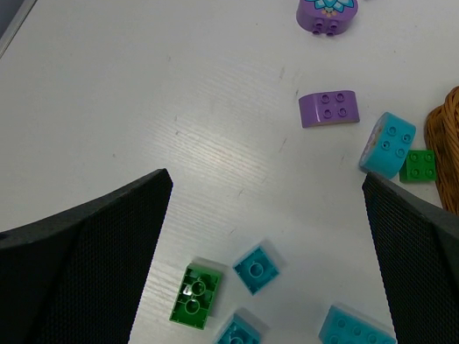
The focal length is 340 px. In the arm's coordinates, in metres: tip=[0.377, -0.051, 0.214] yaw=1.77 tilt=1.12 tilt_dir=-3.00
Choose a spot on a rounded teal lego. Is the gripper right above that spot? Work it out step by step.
Rounded teal lego: pixel (384, 155)
Spot straight below the gripper: (253, 200)
Error right in the picture ~ 0.123 m
Error up in the picture ~ 0.043 m
Picture right, in the arm's axes = (cos(yaw), sin(yaw)) = (cos(1.77), sin(1.77)) = (-0.198, 0.980)
Picture up, in the arm's axes = (-sin(yaw), cos(yaw)) = (-0.980, -0.198)
Move = error right * picture right + error up * picture up = 0.123 * (-0.198, 0.980) + 0.043 * (-0.980, -0.198) = (-0.066, 0.112) m
Target = tip + move = (0.377, -0.051) + (-0.066, 0.112) = (0.311, 0.061) m
Distance to move = sqrt((-0.066)**2 + 0.112**2) = 0.130 m
Lined up (within 0.02 m)? 0.130 >= 0.02, so no
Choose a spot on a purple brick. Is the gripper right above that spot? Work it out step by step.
Purple brick: pixel (326, 108)
Spot straight below the gripper: (253, 200)
Error right in the picture ~ 0.071 m
Error up in the picture ~ 0.094 m
Picture right, in the arm's axes = (cos(yaw), sin(yaw)) = (cos(1.77), sin(1.77)) = (-0.198, 0.980)
Picture up, in the arm's axes = (-sin(yaw), cos(yaw)) = (-0.980, -0.198)
Move = error right * picture right + error up * picture up = 0.071 * (-0.198, 0.980) + 0.094 * (-0.980, -0.198) = (-0.106, 0.051) m
Target = tip + move = (0.377, -0.051) + (-0.106, 0.051) = (0.271, 0.000) m
Distance to move = sqrt((-0.106)**2 + 0.051**2) = 0.118 m
Lined up (within 0.02 m)? 0.118 >= 0.02, so no
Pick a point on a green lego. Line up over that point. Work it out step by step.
Green lego: pixel (201, 280)
Spot straight below the gripper: (253, 200)
Error right in the picture ~ -0.045 m
Error up in the picture ~ -0.072 m
Picture right, in the arm's axes = (cos(yaw), sin(yaw)) = (cos(1.77), sin(1.77)) = (-0.198, 0.980)
Picture up, in the arm's axes = (-sin(yaw), cos(yaw)) = (-0.980, -0.198)
Move = error right * picture right + error up * picture up = -0.045 * (-0.198, 0.980) + (-0.072) * (-0.980, -0.198) = (0.079, -0.030) m
Target = tip + move = (0.377, -0.051) + (0.079, -0.030) = (0.456, -0.081) m
Distance to move = sqrt(0.079**2 + (-0.030)**2) = 0.085 m
Lined up to begin with (within 0.02 m)? 0.085 >= 0.02, so no
